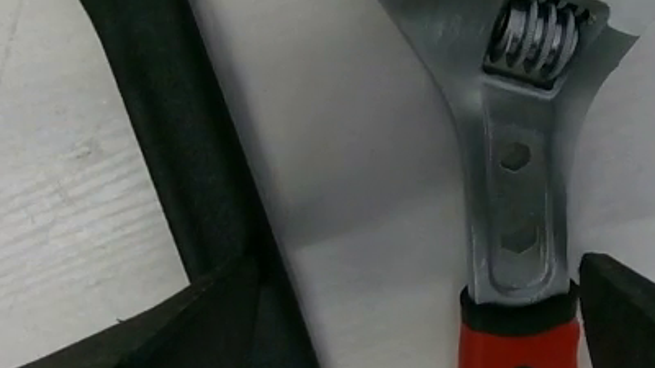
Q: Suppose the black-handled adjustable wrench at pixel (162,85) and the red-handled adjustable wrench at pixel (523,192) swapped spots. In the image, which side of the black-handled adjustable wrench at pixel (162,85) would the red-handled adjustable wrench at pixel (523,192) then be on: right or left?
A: left
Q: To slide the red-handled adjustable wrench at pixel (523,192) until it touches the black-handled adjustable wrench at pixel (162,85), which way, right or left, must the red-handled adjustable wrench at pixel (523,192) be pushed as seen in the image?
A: left
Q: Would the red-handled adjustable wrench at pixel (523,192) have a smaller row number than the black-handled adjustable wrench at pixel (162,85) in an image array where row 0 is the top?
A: no
